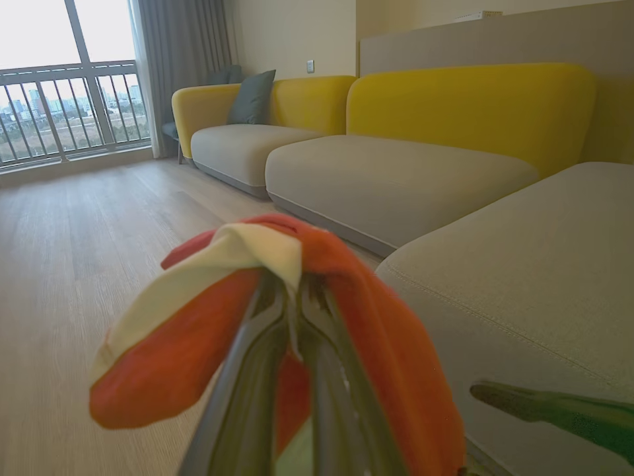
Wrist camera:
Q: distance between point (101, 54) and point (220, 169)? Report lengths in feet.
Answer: 7.1 ft
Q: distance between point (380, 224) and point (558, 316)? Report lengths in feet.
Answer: 2.5 ft
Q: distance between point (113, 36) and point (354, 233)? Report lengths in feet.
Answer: 11.3 ft
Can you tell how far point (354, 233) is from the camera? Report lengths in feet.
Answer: 4.3 ft
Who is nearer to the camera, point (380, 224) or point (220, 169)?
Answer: Point (380, 224)
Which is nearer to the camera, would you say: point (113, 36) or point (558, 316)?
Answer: Point (558, 316)
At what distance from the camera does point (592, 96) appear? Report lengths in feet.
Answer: 3.8 ft
